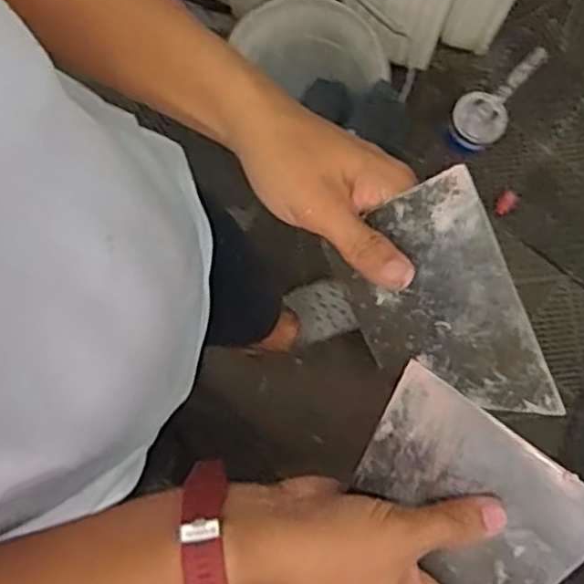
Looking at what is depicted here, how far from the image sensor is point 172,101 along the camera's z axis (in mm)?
414

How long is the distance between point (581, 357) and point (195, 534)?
1278mm

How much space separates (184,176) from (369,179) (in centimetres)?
32.3

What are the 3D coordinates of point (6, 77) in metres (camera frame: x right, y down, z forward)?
(-0.119, -0.090, 0.297)

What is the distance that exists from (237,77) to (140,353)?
18.0 cm

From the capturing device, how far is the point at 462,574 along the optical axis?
0.415 metres

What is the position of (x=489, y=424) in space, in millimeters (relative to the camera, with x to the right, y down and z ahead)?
(114, 76, 409)

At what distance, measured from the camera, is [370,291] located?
1.330 feet

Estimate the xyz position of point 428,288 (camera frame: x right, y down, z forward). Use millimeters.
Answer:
(75, -2, 385)

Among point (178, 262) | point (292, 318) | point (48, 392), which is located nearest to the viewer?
point (48, 392)

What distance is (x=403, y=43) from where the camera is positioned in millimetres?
1241

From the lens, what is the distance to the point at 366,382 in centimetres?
148.9

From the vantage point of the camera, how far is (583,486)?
397 mm

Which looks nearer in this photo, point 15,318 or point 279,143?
point 15,318

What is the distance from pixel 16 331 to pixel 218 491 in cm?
14.9

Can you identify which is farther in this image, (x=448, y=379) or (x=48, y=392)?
(x=448, y=379)

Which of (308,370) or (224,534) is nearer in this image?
(224,534)

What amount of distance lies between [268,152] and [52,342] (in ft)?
0.481

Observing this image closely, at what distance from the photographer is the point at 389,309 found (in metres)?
0.405

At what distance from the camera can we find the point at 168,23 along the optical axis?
40.0 cm

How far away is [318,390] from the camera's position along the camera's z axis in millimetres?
1512

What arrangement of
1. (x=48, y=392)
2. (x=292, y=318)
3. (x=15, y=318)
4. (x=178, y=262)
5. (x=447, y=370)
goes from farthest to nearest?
(x=292, y=318) → (x=178, y=262) → (x=447, y=370) → (x=48, y=392) → (x=15, y=318)

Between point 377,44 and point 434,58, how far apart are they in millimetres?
322
